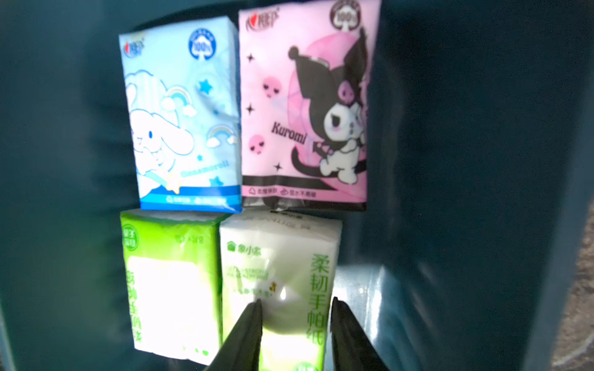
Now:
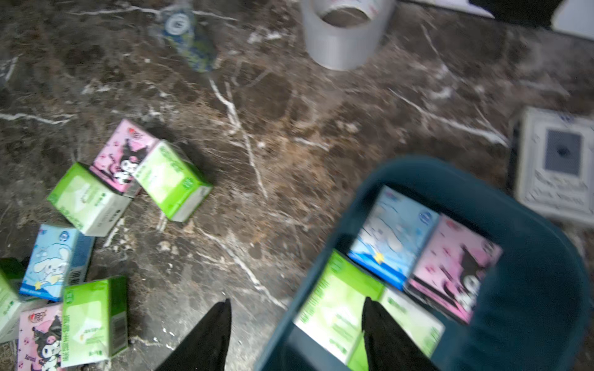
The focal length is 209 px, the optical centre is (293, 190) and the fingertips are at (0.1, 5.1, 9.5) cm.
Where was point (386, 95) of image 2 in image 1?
out of view
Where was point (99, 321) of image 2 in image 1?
out of view
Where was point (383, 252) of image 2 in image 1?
[174, 169]
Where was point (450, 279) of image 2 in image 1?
[298, 139]
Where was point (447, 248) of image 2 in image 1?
[269, 79]
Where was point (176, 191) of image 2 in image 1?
out of view
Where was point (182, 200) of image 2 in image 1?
out of view
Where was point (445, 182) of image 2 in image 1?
out of view
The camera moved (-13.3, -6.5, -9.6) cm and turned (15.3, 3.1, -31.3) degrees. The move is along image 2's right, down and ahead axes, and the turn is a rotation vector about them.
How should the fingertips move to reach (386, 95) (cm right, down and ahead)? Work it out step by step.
In image 1: out of view, so can't triangulate
Estimated depth ≈ 24.6 cm
Right of the camera ≈ 10.9 cm
Down from the camera ≈ -10.5 cm
From the fingertips = (right, down, depth) - fingertips = (10.9, -10.5, 24.6) - (0.1, 5.1, 9.5) = (10.8, -15.6, 15.1) cm
Would closing now pinch that exact spot? no
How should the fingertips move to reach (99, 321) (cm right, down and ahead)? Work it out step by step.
In image 1: out of view, so can't triangulate
Estimated depth ≈ 21.2 cm
Right of the camera ≈ -19.8 cm
Down from the camera ≈ 12.5 cm
From the fingertips = (right, down, depth) - fingertips = (-19.8, 12.5, 21.2) - (0.1, 5.1, 9.5) = (-19.9, 7.4, 11.7) cm
Would closing now pinch that exact spot? no
